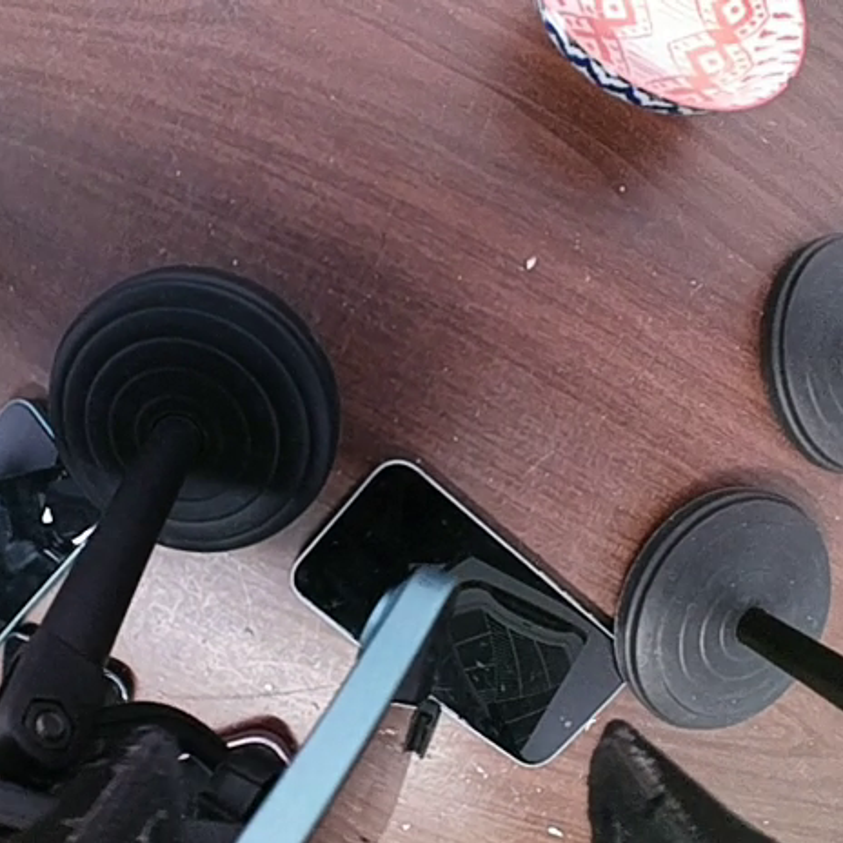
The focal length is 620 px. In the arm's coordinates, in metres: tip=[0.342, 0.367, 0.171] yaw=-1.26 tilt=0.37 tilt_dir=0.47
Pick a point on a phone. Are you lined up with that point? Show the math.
Phone: at (522, 667)
Where the gripper would land: (403, 549)
Error right in the picture ≈ 0.051 m
Error up in the picture ≈ -0.054 m
Picture right, in the arm's axes = (cos(yaw), sin(yaw)) = (cos(-1.26), sin(-1.26)) = (0.306, -0.952)
Picture up, in the arm's axes = (-sin(yaw), cos(yaw)) = (0.952, 0.306)
Move = error right × picture right + error up × picture up = 0.051 × (0.306, -0.952) + (-0.054) × (0.952, 0.306) = (-0.036, -0.065) m
Goal = tip + move = (0.342, 0.367) + (-0.036, -0.065) = (0.306, 0.302) m
Length of the move = √((-0.036)² + (-0.065)²) = 0.074 m
Lined up (within 0.02 m)? 0.074 ≥ 0.02, so no
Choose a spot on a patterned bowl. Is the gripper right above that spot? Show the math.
Patterned bowl: at (667, 55)
Where the gripper would land: (403, 549)
Error right in the picture ≈ 0.122 m
Error up in the picture ≈ 0.211 m
Picture right, in the arm's axes = (cos(yaw), sin(yaw)) = (cos(-1.26), sin(-1.26)) = (0.306, -0.952)
Picture up, in the arm's axes = (-sin(yaw), cos(yaw)) = (0.952, 0.306)
Move = error right × picture right + error up × picture up = 0.122 × (0.306, -0.952) + 0.211 × (0.952, 0.306) = (0.238, -0.052) m
Goal = tip + move = (0.342, 0.367) + (0.238, -0.052) = (0.580, 0.315) m
Length of the move = √(0.238² + (-0.052)²) = 0.244 m
Lined up (within 0.02 m)? 0.244 ≥ 0.02, so no
